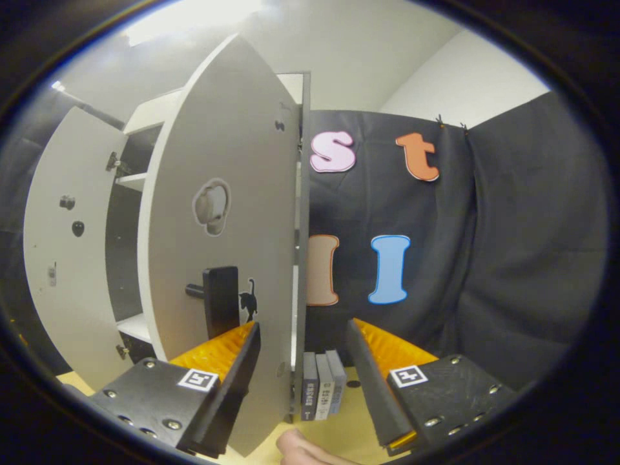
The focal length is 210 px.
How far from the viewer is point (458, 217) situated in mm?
732

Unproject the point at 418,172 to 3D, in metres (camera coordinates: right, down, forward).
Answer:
(0.463, -0.290, 0.765)

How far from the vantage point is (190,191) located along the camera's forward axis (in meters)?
0.12

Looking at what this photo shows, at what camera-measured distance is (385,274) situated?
76.6cm

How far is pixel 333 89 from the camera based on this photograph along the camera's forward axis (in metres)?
1.55

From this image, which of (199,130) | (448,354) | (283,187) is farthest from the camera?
(448,354)

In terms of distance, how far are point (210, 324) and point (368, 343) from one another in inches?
3.85

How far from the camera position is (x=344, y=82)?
4.692 feet

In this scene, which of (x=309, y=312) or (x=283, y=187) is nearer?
(x=283, y=187)

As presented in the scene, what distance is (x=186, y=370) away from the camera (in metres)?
0.06

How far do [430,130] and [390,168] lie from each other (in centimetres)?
36.9

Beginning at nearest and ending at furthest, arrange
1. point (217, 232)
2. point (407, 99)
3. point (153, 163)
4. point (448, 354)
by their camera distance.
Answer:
point (153, 163) → point (217, 232) → point (448, 354) → point (407, 99)

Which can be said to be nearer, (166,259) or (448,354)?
(166,259)

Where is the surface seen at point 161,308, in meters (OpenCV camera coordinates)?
(-0.086, 0.050, 0.091)

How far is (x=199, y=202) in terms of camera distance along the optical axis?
0.13 m

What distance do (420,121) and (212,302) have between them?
112.0 centimetres

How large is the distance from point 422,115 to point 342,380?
1771mm

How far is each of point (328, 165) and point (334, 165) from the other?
0.077 ft

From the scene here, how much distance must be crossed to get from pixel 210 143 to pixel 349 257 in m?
0.70

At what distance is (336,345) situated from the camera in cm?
76.6

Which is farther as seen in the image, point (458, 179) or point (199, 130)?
point (458, 179)

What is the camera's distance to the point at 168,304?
9.7cm

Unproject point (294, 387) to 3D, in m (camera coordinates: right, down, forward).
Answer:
(-0.028, 0.385, 0.331)
